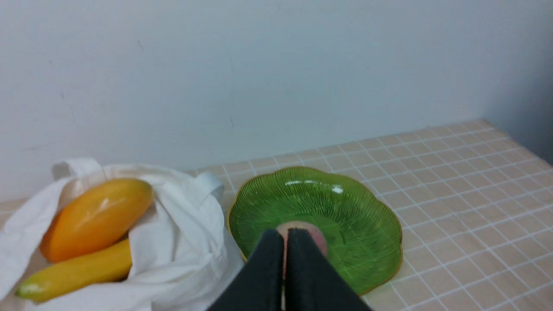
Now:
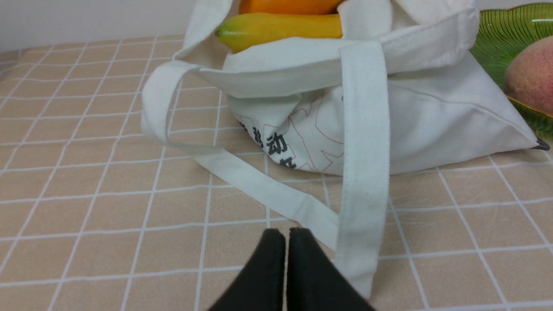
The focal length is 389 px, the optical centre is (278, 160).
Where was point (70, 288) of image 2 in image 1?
out of view
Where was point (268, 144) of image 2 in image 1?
out of view
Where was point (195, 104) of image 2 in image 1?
out of view
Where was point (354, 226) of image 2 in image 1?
out of view
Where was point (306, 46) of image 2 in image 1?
[97, 306]
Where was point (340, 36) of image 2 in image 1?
[130, 268]
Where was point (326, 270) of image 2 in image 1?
on the gripper
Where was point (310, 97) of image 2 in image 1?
out of view
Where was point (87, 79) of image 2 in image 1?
out of view
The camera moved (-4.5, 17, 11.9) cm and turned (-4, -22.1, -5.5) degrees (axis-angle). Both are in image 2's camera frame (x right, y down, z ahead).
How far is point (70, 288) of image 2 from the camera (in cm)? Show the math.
In image 1: out of view, so can't triangulate
Depth by eye ≈ 25.8 cm
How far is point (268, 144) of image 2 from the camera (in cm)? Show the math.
In image 1: out of view, so can't triangulate
Depth by eye ≈ 31.0 cm
